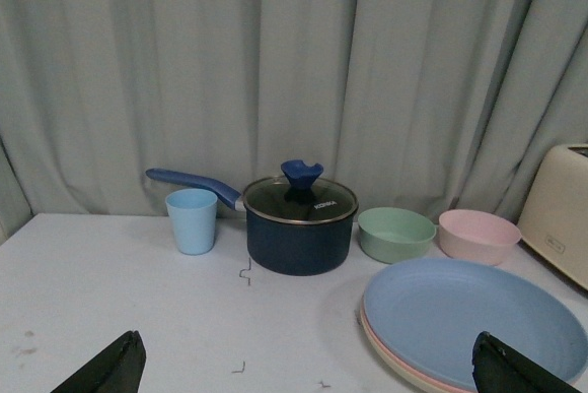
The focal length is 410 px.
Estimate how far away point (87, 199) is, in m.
0.722
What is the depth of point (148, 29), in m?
0.552
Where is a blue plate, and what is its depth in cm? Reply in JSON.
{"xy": [429, 307], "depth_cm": 51.0}
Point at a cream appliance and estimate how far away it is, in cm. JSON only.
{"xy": [553, 223], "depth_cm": 60.8}
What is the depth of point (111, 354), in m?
0.087
